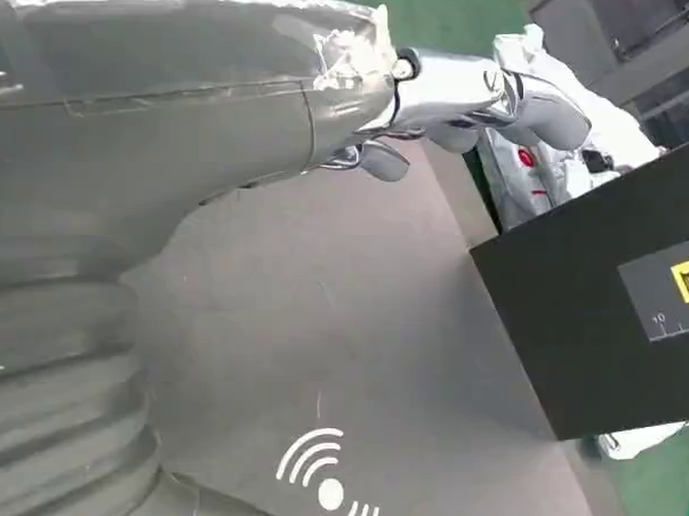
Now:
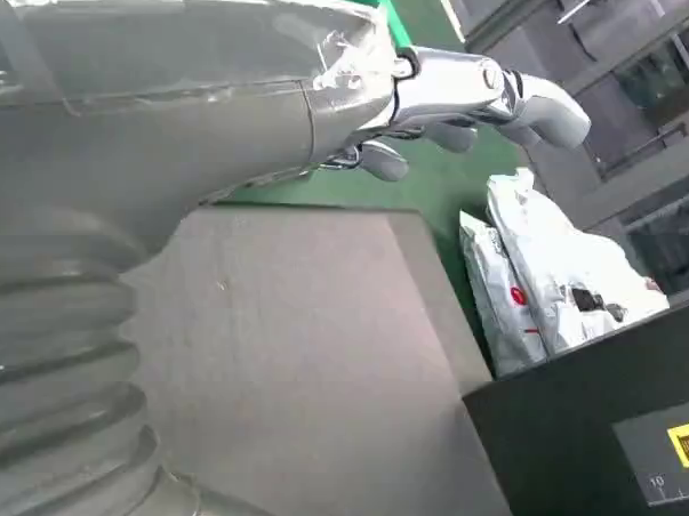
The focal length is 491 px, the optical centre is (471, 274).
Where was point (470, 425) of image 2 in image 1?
[476, 274]
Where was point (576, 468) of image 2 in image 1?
[580, 311]
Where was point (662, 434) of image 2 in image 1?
[665, 272]
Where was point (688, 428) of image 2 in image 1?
out of view
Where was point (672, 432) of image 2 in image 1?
[675, 269]
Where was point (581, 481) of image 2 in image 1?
[584, 323]
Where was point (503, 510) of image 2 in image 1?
[510, 355]
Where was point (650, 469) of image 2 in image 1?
[652, 307]
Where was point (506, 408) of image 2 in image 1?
[512, 258]
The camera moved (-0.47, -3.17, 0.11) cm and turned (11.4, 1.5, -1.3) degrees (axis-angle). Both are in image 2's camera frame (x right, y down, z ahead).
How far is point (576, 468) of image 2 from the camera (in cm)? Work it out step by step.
Same point in image 1: (580, 311)
Lens distortion: small
With the camera's turn undone = (580, 311) rotated by (-11.4, -1.5, 1.3) degrees = (568, 414)
Disparity in y = 414 - 468 = -54 px
Pixels from centre = 414 - 274 = 140 px
Depth = (focal length × move down - pixels from centre × move ahead) / disparity = (491 × (-3.17) - 140 × 0.11) / (-54) = (-1556.47 - 15.4) / (-54) = -1571.87 / (-54) = 29.1 cm
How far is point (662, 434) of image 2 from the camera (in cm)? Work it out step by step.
Same point in image 1: (665, 272)
Lens distortion: small
With the camera's turn undone = (665, 272) rotated by (-11.4, -1.5, 1.3) degrees = (653, 375)
Disparity in y = 375 - 434 = -59 px
Pixels from centre = 375 - 274 = 101 px
Depth = (focal length × move down - pixels from centre × move ahead) / disparity = (491 × (-3.17) - 101 × 0.11) / (-59) = (-1556.47 - 11.11) / (-59) = -1567.58 / (-59) = 26.6 cm
